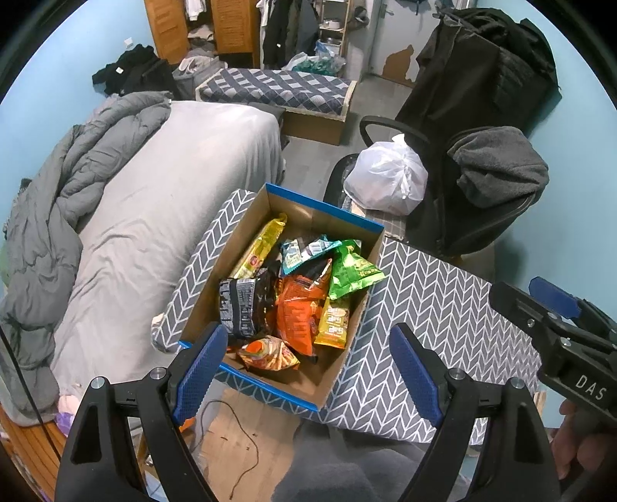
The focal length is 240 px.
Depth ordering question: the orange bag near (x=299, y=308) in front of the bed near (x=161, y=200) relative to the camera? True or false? true
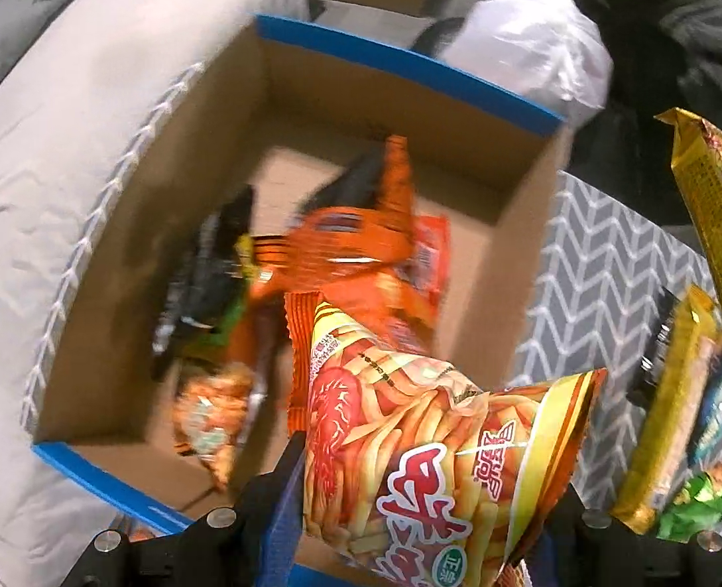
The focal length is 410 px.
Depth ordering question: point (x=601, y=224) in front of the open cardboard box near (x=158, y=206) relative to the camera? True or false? false
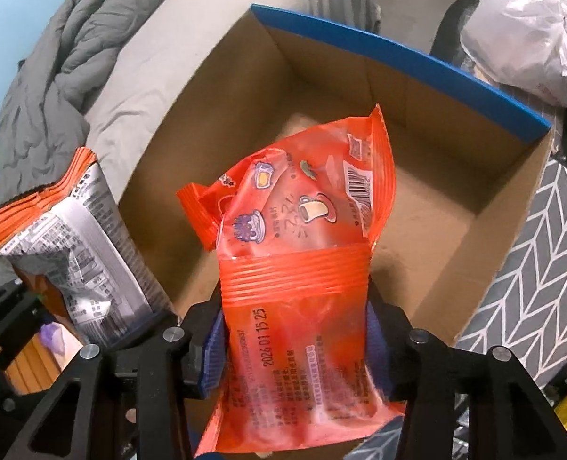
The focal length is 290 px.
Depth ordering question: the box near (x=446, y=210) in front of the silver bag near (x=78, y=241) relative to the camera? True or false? false
